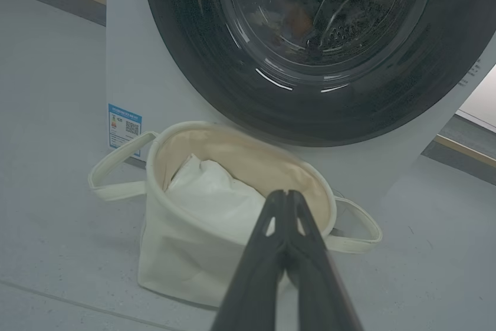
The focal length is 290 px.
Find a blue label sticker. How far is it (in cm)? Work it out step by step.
Position in the image: (125, 122)
Edges: (108, 126), (141, 127)
Apparent size = √((141 - 108)² + (127 - 126)²) = 33 px
Real size ≈ 7.3 cm
Depth = focal length × real size / apparent size = 290 × 7.3 / 33 = 64.2 cm
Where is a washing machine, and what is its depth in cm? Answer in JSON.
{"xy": [329, 54], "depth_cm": 50.1}
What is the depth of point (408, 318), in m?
0.634
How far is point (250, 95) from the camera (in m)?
0.487
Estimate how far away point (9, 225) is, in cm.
49.0
